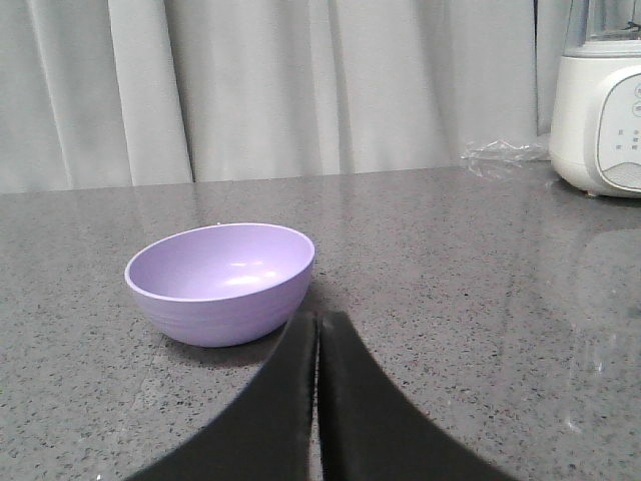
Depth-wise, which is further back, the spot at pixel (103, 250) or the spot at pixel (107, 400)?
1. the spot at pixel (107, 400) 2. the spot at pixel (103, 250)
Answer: 2
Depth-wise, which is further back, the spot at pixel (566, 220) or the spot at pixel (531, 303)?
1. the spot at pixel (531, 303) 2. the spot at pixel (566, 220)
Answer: 2
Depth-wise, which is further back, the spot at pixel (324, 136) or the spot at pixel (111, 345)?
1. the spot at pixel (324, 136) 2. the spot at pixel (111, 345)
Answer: 1
